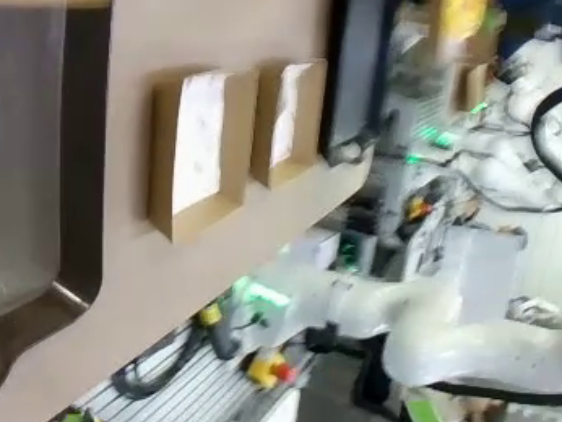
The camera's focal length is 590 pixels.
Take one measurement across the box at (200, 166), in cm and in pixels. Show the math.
Physical size ≈ 15.6 cm
Opposite edges: (197, 235), (206, 68)
Size in pixels = √((206 - 197)² + (235 - 68)²) = 167 px
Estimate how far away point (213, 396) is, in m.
1.124
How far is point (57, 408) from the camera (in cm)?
45.5
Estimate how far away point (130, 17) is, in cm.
42.3
